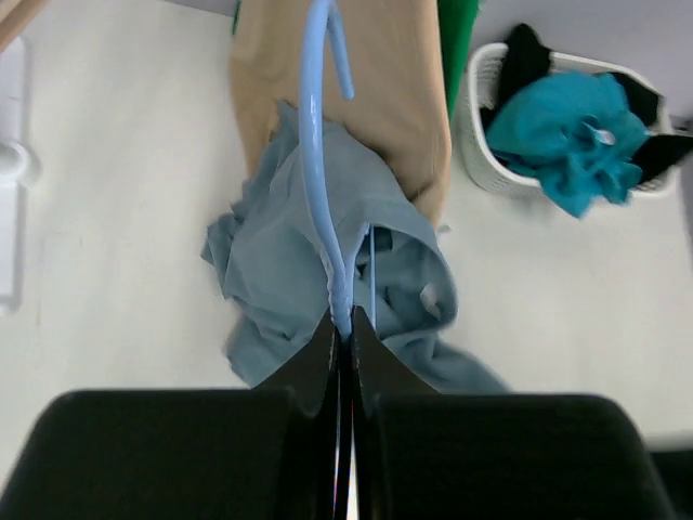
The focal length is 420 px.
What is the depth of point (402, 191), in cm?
33.7
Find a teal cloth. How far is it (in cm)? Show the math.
Pixel: (566, 132)
Edges: (520, 91), (638, 180)
Size in the image = sqrt((638 - 520)**2 + (180 - 91)**2) = 148 px
True size ~ 20.7 cm
Depth = focal length * true size / size in the image = 420 * 20.7 / 148 = 58.7 cm
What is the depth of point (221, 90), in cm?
61.5
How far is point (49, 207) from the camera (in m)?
0.515
